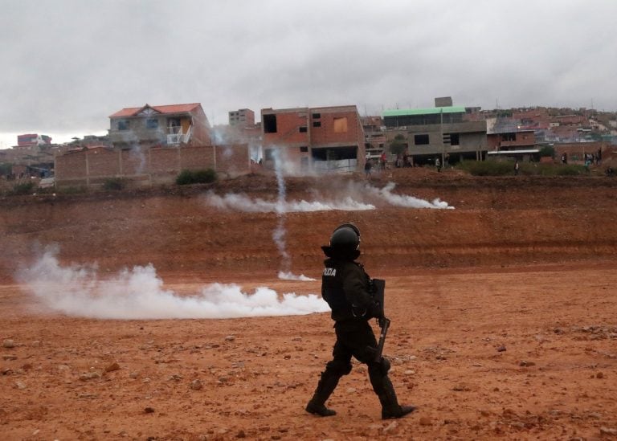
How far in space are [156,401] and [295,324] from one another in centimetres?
643

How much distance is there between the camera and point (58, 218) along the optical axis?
47.8 metres

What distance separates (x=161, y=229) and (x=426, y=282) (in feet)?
59.5

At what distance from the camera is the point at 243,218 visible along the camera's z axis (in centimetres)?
3959

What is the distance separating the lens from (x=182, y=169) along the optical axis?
53.9m

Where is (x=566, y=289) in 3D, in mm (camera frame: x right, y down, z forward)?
(8128, 2174, 20594)

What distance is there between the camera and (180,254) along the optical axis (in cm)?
3619

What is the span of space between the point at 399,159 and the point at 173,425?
215 ft

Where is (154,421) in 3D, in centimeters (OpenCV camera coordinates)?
(-173, 226, 737)

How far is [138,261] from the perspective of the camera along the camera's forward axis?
35.8 metres

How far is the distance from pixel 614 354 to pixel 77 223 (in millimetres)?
42296

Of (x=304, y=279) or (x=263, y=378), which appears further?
(x=304, y=279)

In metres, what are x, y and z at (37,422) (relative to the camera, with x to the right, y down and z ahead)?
(-3.12, 2.33, 7.52)

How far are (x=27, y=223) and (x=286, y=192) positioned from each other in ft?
62.5

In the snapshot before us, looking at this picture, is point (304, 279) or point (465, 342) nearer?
point (465, 342)

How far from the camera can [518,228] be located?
37.7 metres

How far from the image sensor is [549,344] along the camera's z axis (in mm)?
10844

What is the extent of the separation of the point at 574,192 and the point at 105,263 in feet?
109

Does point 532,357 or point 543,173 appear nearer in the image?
point 532,357

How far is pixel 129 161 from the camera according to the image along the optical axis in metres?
55.1

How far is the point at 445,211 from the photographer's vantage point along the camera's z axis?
130 feet

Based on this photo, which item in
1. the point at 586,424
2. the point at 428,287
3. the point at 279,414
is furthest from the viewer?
the point at 428,287

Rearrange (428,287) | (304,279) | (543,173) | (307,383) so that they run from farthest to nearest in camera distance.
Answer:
(543,173) → (304,279) → (428,287) → (307,383)
